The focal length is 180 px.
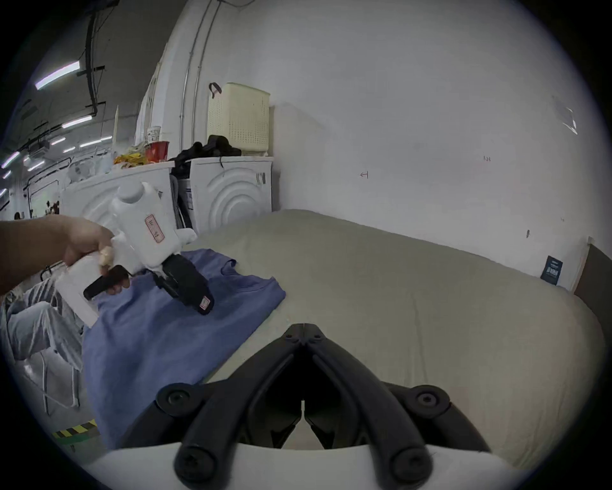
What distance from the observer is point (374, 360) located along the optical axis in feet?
0.75

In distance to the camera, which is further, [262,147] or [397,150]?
[262,147]

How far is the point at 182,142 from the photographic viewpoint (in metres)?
1.20

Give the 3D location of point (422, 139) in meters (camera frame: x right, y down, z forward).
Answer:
(0.567, -0.513, 0.664)

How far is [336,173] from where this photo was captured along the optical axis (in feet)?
3.29

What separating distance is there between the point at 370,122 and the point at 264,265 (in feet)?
2.94

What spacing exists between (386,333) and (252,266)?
1.192 feet

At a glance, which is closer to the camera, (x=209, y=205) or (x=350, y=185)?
(x=209, y=205)

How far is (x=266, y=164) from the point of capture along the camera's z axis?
107.2 cm

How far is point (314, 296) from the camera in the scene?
37.2cm

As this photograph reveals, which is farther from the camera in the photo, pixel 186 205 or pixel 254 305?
pixel 186 205

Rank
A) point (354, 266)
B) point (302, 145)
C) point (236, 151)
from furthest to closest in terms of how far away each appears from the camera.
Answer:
point (302, 145) > point (236, 151) > point (354, 266)

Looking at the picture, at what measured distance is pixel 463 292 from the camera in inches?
14.27

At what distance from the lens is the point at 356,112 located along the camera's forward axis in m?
0.80

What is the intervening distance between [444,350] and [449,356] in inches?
0.62

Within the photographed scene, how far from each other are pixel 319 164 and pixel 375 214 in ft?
1.49

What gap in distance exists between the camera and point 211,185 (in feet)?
2.62

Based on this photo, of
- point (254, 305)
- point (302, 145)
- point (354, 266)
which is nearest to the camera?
point (254, 305)

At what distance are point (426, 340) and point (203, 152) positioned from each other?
109.5cm

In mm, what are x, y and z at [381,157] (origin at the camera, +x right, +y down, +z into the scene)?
(391, -460, 822)

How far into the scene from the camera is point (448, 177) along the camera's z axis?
2.130 ft

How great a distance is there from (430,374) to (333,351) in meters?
0.26

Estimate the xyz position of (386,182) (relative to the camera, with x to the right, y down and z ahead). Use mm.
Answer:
(420, -326, 852)
